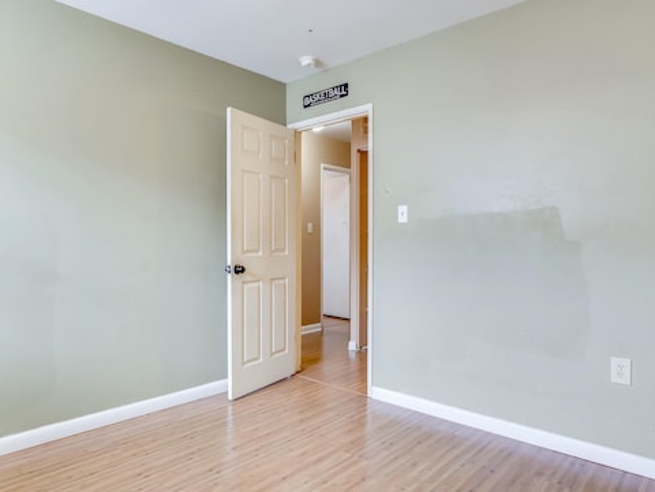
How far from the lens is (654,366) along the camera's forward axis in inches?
85.8

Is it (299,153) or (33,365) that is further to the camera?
(299,153)

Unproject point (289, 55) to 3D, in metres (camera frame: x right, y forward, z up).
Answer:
(-0.28, 3.12, 1.37)

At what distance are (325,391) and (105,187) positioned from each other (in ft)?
6.83

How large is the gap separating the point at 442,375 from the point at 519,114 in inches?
64.4

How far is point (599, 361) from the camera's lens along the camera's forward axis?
7.58 feet

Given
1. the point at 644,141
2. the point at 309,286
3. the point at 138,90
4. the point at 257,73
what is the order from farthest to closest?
the point at 309,286
the point at 257,73
the point at 138,90
the point at 644,141

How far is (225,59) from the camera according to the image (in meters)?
3.19

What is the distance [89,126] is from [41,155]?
33cm

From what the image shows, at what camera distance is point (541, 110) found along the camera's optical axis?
2.47 meters

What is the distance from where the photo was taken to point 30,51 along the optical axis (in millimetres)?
2260

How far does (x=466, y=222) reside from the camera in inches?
108

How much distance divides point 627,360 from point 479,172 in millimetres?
1225

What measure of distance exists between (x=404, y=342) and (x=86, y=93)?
2.55 m

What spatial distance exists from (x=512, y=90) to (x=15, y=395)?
10.5 ft

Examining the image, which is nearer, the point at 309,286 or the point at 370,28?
the point at 370,28

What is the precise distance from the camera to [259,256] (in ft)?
10.6

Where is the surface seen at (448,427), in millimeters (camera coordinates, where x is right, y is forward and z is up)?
(727, 2702, -1100)

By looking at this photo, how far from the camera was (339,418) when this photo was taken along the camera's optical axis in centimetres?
277

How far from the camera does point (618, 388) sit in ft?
7.42

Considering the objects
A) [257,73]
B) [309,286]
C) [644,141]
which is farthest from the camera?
[309,286]

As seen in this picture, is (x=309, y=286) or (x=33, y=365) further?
(x=309, y=286)

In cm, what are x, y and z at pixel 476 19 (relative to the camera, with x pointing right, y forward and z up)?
(89, 267, 135)
